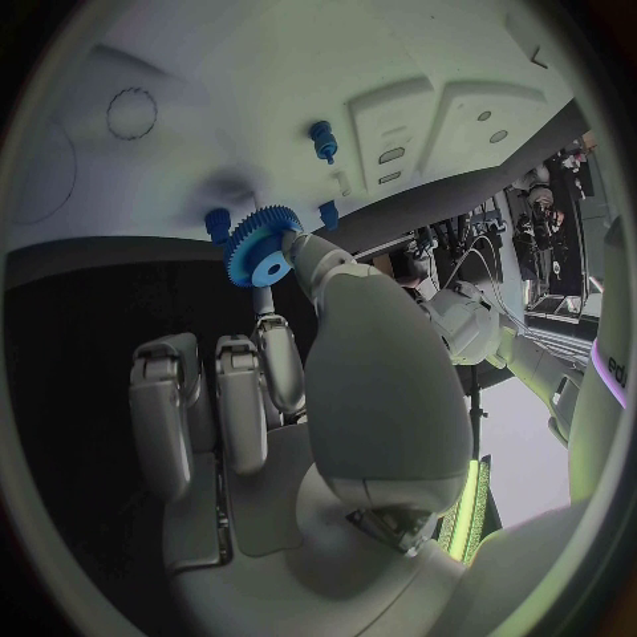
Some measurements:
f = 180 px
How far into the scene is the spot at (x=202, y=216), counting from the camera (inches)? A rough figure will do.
5in.
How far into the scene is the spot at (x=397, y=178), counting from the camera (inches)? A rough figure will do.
6in.
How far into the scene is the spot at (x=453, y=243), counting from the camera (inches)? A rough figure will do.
23in.
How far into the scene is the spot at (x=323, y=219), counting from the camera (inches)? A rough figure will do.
8in.
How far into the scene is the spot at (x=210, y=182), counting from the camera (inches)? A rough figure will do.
4in.
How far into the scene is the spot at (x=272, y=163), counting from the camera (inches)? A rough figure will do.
4in.
